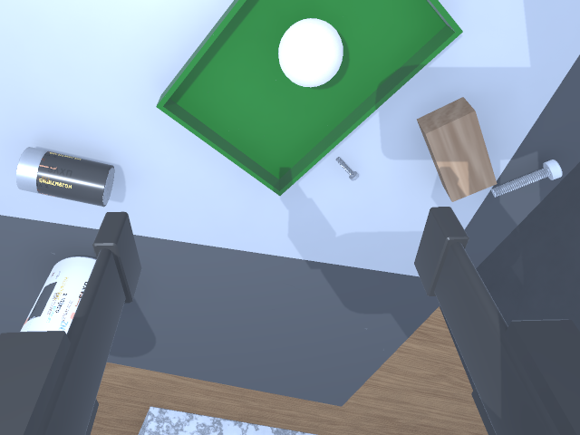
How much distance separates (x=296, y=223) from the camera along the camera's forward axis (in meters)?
0.387

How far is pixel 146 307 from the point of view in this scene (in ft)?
1.482

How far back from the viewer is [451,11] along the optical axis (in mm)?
282

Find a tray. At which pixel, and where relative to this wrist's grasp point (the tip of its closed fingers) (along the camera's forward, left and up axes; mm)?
[287,114], offset (178, -1, 82)

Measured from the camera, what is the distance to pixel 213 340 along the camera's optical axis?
19.39 inches

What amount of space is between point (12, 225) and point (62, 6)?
20.4 cm

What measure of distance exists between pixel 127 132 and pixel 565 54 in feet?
1.025

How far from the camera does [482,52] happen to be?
30.0 cm

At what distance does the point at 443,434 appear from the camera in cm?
212.5

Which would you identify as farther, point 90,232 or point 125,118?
point 90,232

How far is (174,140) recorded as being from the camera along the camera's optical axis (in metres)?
0.328

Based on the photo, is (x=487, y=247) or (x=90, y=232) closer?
(x=90, y=232)

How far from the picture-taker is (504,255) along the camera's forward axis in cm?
76.5

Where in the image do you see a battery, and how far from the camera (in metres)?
[64, 177], 0.309 metres

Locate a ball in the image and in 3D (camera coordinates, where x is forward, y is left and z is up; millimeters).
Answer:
(310, 53), at (252, -11, 95)

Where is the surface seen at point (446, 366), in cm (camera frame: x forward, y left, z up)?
(174.8, -61.2, -58.8)

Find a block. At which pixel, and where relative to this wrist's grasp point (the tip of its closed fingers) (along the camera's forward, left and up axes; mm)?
[458, 149], offset (182, -124, 56)

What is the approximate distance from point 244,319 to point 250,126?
0.768 feet

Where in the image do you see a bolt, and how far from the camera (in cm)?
(352, 173), 35.0 cm

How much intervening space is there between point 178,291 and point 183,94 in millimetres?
214

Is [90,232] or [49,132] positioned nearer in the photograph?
[49,132]

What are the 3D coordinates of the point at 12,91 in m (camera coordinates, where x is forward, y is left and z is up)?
(0.297, 0.195, 0.089)
